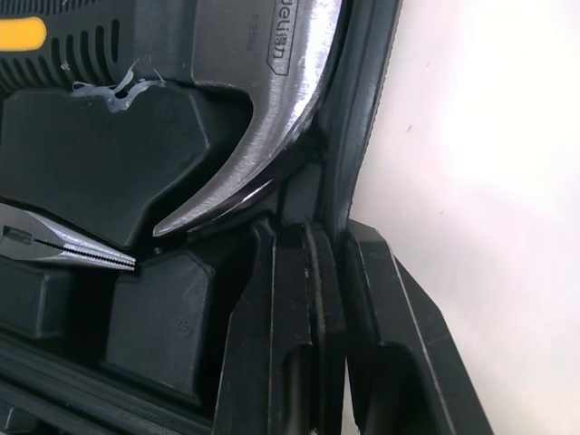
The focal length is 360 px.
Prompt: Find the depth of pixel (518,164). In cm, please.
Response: 9.6 cm.

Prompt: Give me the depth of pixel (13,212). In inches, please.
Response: 4.3 in.

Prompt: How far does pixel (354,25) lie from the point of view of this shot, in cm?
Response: 8.2 cm.

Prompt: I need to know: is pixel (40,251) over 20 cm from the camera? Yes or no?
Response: No.

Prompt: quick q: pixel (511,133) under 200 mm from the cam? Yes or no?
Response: Yes.

